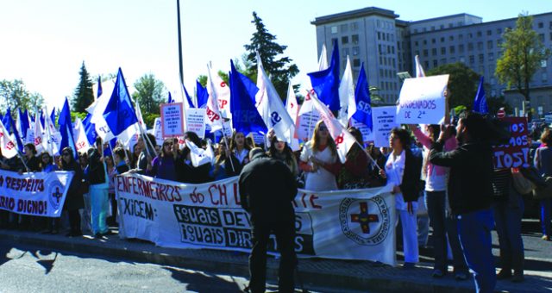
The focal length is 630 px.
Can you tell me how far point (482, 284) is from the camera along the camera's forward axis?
5.83 meters

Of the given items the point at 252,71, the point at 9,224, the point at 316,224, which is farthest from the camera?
the point at 252,71

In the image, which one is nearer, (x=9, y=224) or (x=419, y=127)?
(x=419, y=127)

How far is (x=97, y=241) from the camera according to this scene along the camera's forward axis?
11.6 meters

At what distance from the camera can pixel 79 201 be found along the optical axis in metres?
12.6

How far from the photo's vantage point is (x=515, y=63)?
7231 centimetres

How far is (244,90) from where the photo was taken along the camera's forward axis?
10328 millimetres

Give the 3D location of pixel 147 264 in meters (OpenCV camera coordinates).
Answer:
(-2.00, 1.85, 9.81)

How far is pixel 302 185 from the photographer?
10.8 m

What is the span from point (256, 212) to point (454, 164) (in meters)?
2.32

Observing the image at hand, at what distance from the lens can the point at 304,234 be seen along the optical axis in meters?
8.86

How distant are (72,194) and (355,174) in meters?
6.65

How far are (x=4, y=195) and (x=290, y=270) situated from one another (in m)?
9.56

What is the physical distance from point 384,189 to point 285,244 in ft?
5.30

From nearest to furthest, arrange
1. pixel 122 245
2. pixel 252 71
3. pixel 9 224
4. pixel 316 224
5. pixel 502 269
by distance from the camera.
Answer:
pixel 502 269
pixel 316 224
pixel 122 245
pixel 9 224
pixel 252 71

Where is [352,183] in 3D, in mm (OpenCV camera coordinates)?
(1036, 509, 8523)

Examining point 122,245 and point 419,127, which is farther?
point 122,245

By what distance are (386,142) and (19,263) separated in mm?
6618

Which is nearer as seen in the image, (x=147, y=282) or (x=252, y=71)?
(x=147, y=282)

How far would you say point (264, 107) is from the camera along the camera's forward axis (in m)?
10.2

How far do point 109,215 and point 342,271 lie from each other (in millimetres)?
7903

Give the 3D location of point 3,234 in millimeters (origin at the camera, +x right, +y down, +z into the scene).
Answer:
(-5788, 1875, 13312)

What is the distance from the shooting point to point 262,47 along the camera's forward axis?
59.3 meters
